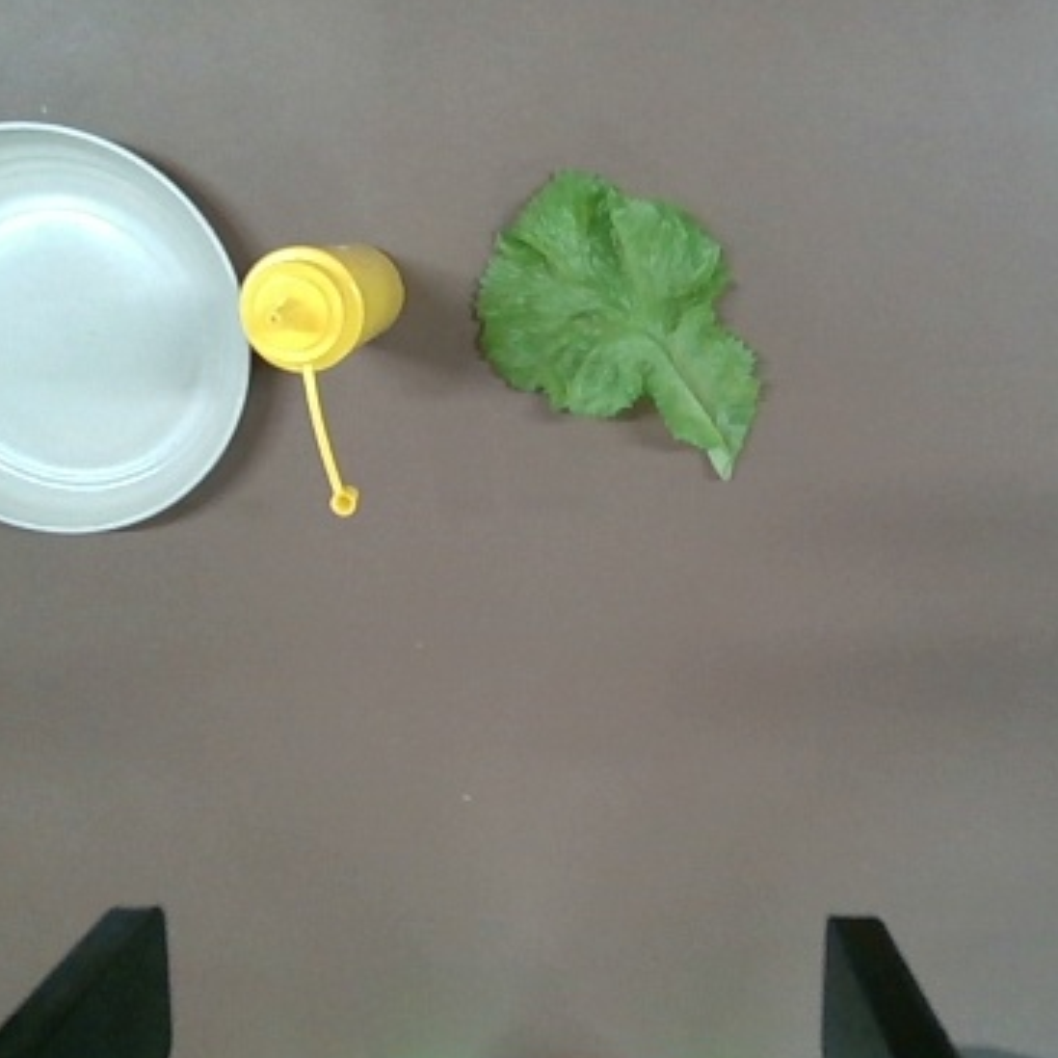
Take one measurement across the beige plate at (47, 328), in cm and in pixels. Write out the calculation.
Physical span ≈ 20.1 cm
Edge pixels: (5, 121), (79, 534)
Span in the image = √((79 - 5)² + (534 - 121)²) = 420 px
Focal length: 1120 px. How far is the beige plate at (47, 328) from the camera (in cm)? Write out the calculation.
Depth = focal length · physical span / span in the image = 1120 · 20.1 / 420 = 53.6 cm
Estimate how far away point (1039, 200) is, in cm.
55.4
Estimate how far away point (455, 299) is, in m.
0.564
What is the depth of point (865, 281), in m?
0.564
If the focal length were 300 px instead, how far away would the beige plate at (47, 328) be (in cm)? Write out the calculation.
Depth = focal length · physical span / span in the image = 300 · 20.1 / 420 = 14.4 cm
